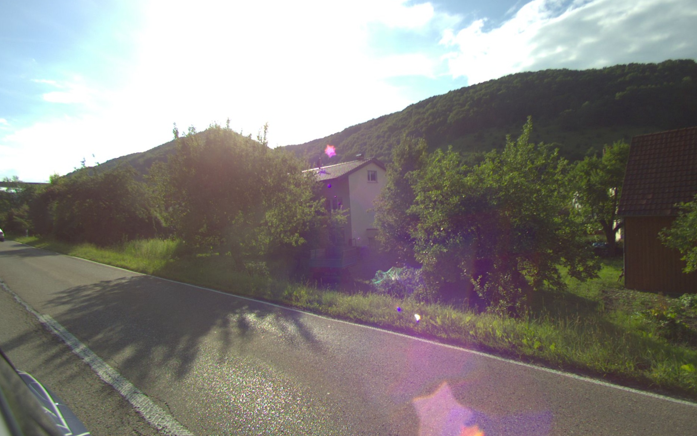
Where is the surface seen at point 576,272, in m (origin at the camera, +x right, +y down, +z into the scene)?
(4.99, 1.16, 8.14)

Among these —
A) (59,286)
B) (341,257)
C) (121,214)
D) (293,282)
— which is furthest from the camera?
(121,214)

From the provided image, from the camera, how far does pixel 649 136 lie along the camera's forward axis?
20.2 meters

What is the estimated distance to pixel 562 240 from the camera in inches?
318

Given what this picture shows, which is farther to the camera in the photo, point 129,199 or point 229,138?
point 129,199

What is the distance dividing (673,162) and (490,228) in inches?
697

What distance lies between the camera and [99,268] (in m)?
12.7

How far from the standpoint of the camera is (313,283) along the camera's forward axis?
61.4ft

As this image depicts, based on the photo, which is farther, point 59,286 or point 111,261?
point 111,261

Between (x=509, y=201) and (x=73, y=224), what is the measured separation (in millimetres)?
31323

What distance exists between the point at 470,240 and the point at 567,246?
208cm

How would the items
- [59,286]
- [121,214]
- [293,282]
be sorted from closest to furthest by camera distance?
1. [59,286]
2. [293,282]
3. [121,214]

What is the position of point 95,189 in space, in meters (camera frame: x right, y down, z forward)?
(-19.05, -2.08, 27.80)

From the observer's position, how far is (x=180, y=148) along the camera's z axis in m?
14.7

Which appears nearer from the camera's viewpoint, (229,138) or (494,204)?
(494,204)

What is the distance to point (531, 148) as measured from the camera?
10127 millimetres

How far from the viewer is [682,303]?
51.8 feet

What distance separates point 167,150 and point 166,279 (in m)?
6.34

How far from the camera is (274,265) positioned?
23.9 metres

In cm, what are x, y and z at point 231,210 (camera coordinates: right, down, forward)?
(-430, -28, 1354)

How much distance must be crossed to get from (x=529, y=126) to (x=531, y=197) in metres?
2.80

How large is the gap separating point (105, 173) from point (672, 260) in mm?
36639

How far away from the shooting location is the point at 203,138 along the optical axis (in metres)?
15.8
